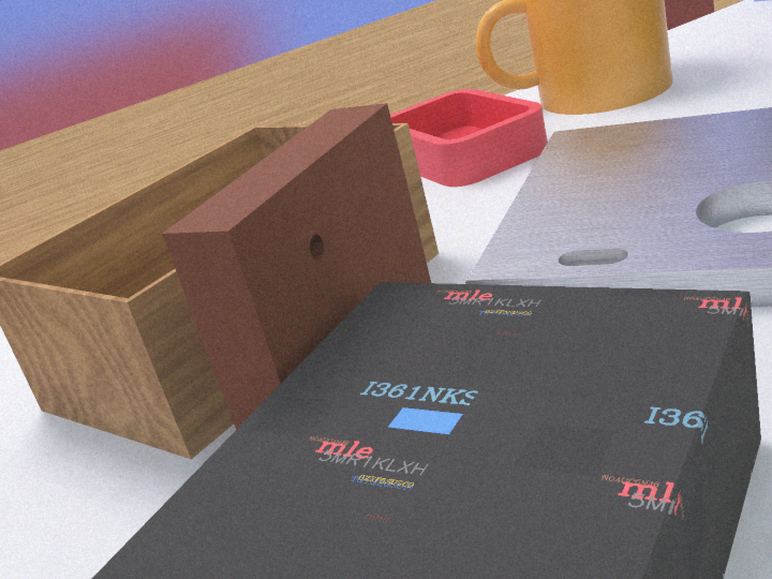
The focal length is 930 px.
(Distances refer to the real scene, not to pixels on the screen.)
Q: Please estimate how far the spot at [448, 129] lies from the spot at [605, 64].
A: around 4.4 in
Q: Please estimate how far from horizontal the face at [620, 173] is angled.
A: around 0 deg
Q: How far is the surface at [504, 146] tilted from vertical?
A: around 0 deg
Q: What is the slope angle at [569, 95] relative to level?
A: around 90 deg
